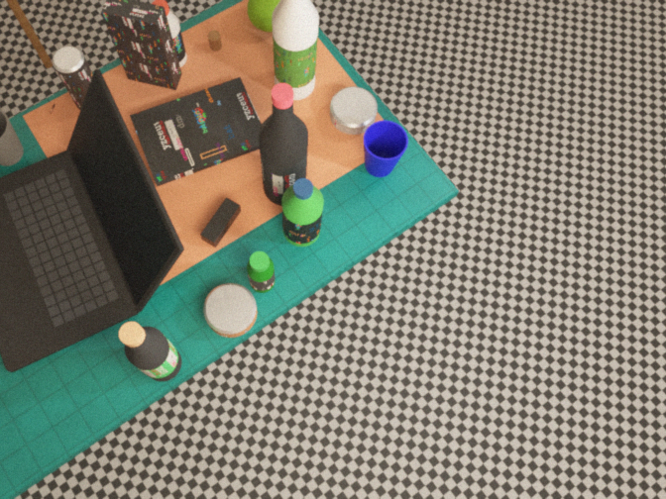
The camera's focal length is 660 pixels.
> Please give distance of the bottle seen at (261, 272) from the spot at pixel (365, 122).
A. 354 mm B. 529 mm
A.
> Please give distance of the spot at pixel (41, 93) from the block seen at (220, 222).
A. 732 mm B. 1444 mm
B.
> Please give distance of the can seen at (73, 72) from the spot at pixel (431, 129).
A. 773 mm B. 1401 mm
B.
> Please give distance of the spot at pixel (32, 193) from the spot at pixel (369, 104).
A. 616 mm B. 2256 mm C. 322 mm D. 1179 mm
A.
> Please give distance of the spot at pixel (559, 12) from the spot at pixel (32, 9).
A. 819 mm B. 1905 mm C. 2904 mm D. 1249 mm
B.
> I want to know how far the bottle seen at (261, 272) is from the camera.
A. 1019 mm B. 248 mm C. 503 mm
A.
